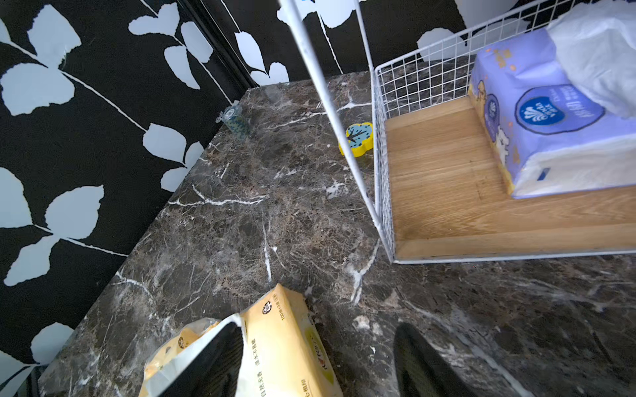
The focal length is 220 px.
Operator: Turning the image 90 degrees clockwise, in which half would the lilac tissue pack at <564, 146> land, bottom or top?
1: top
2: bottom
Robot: 2
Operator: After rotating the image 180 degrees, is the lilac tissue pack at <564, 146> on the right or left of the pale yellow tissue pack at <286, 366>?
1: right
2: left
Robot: 2
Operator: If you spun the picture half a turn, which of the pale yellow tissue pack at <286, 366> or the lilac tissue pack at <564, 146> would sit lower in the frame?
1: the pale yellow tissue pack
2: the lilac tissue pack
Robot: 2
